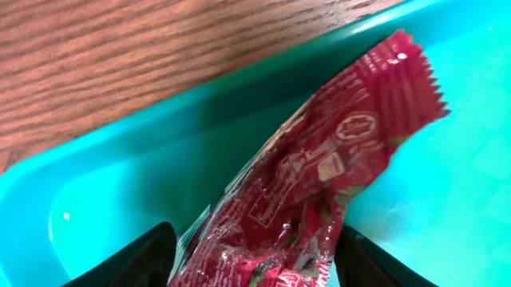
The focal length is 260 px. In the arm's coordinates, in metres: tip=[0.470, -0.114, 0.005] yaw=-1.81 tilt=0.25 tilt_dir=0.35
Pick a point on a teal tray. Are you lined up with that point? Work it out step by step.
Teal tray: pixel (139, 174)
Going straight down, the gripper lands at: (253, 236)
Gap right in the picture ≈ -0.048 m
Gap up in the picture ≈ 0.017 m
Picture right, in the arm's axes = (cos(yaw), sin(yaw)) = (cos(-1.81), sin(-1.81)) = (-0.237, -0.972)
Picture up, in the arm's axes = (-sin(yaw), cos(yaw)) = (0.972, -0.237)
Move = gap right × picture right + gap up × picture up = -0.048 × (-0.237, -0.972) + 0.017 × (0.972, -0.237) = (0.028, 0.043) m
Goal = tip + move = (0.470, -0.114) + (0.028, 0.043) = (0.498, -0.071) m
Distance to move = √(0.028² + 0.043²) = 0.051 m
Lined up (within 0.02 m)? 0.051 ≥ 0.02, so no
